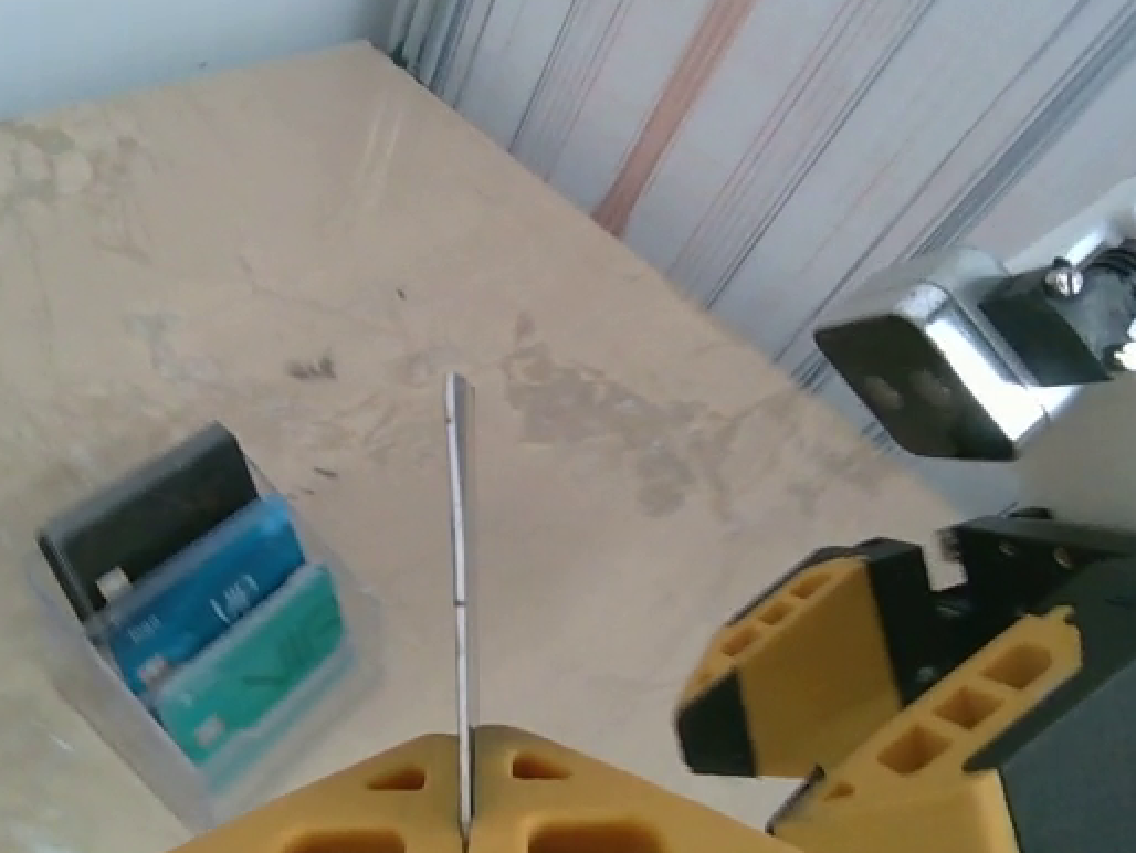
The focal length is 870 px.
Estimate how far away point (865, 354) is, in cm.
19.3
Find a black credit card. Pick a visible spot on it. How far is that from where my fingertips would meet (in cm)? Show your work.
Where the fingertips would meet: pixel (462, 766), depth ≈ 9.4 cm
Black credit card: pixel (138, 522), depth ≈ 33.3 cm
Ahead = object depth - fingertip depth = 33.3 - 9.4 = 23.9 cm
Right of the fingertips ≈ -12.4 cm
Down from the fingertips ≈ -0.7 cm
Distance = √(ahead² + right² + down²) = √(23.9² + (-12.4)² + (-0.7)²) = 26.9 cm
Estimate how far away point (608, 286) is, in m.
0.660
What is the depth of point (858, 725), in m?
0.210
